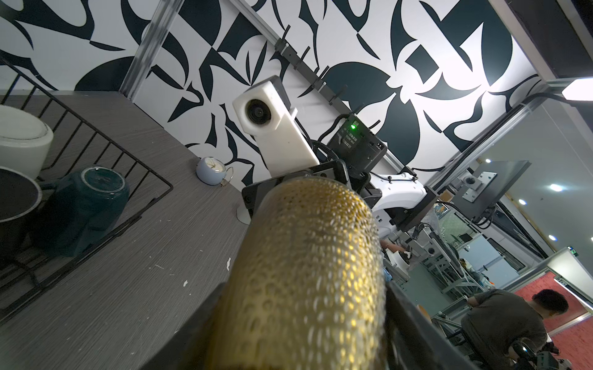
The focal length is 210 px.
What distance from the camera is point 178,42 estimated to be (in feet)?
2.207

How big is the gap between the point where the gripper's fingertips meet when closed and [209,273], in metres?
0.446

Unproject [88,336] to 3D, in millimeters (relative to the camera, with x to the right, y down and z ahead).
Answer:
(-290, 201, 277)

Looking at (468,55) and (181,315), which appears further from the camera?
(468,55)

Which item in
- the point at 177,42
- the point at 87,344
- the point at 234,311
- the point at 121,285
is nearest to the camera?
the point at 234,311

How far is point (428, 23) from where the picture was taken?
618 mm

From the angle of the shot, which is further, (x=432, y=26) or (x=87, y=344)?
(x=432, y=26)

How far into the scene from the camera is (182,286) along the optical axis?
401mm

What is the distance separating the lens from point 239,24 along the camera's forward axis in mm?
647

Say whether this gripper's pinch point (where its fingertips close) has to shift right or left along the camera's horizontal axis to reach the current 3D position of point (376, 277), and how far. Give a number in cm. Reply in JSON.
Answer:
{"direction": "right", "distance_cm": 2.7}

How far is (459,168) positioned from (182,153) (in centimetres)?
93.9

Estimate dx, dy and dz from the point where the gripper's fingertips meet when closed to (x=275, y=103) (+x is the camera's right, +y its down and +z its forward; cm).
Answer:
(-2.1, -10.5, 6.9)

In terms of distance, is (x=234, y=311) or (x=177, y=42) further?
(x=177, y=42)

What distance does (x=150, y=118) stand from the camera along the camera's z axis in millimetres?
685

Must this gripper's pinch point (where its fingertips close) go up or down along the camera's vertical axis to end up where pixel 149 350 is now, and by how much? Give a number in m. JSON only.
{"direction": "down", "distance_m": 0.192}

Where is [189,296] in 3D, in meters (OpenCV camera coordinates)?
(-0.221, 0.216, 0.397)

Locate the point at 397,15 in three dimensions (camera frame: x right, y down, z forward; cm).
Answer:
(27.7, -45.1, 61.7)

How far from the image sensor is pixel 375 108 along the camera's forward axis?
0.702m

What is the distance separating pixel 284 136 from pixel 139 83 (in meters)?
0.809

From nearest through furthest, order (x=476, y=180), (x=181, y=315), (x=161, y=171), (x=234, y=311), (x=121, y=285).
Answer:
(x=234, y=311), (x=121, y=285), (x=181, y=315), (x=161, y=171), (x=476, y=180)

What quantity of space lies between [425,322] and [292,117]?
0.154 m

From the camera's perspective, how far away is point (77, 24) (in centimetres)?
48.1

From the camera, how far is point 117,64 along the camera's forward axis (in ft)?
2.067

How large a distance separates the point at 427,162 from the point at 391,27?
1.442ft

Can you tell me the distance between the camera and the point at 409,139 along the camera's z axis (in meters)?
0.730

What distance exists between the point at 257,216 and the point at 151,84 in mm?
869

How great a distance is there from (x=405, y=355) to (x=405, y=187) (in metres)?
0.391
